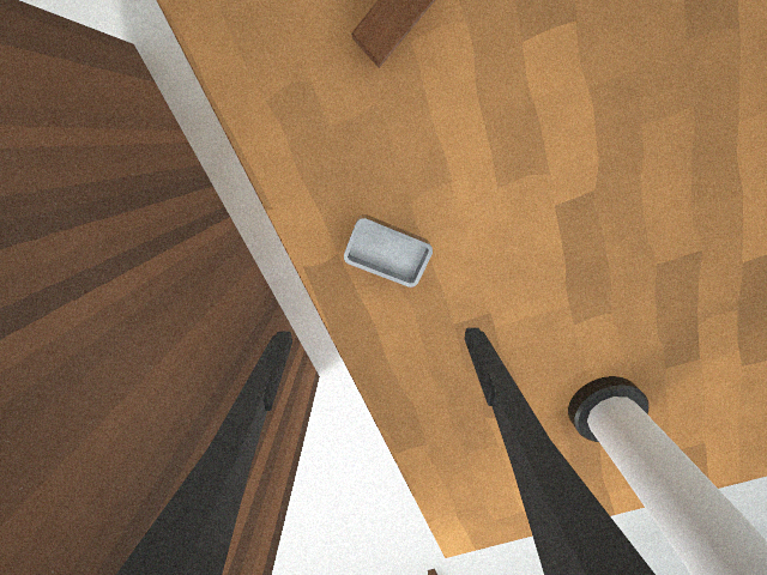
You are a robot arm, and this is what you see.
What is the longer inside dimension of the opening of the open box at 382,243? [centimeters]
7.3 centimeters
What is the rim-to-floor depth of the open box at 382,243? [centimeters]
1.6 centimeters
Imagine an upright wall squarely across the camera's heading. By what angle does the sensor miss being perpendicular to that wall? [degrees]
23 degrees
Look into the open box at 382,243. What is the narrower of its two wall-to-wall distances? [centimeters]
4.1 centimeters
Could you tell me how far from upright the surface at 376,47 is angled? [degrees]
89 degrees
